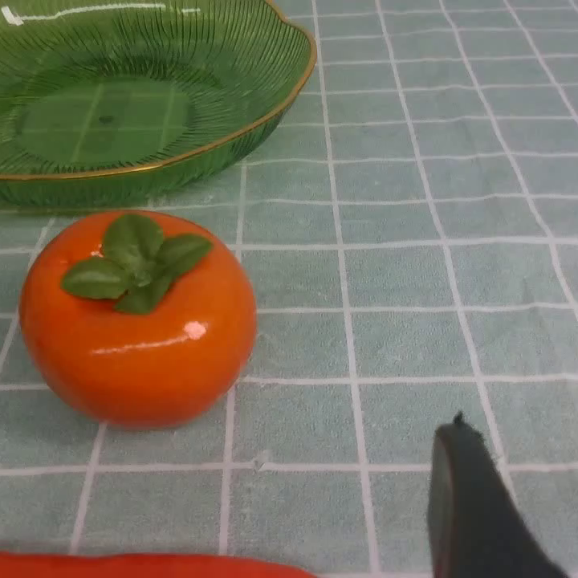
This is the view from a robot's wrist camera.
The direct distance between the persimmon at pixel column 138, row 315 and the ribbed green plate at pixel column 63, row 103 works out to 276 millimeters.
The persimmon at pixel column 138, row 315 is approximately 83 millimeters in width.
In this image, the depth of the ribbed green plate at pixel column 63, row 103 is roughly 469 millimeters.
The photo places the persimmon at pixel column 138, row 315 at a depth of 242 millimeters.
